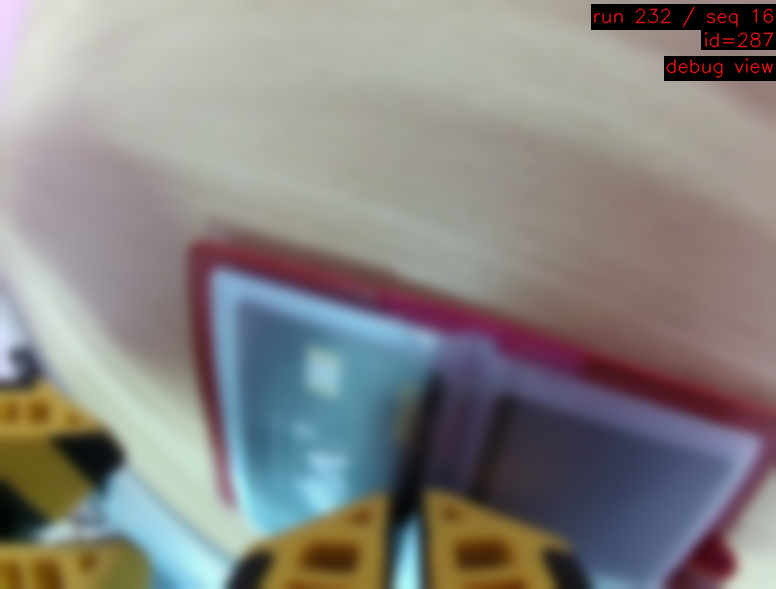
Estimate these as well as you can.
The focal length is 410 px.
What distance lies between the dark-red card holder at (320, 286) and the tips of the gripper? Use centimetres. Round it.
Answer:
6 centimeters.
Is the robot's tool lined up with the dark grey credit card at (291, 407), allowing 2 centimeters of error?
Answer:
No.
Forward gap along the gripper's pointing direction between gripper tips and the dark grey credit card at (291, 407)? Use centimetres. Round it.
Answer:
2 centimeters.
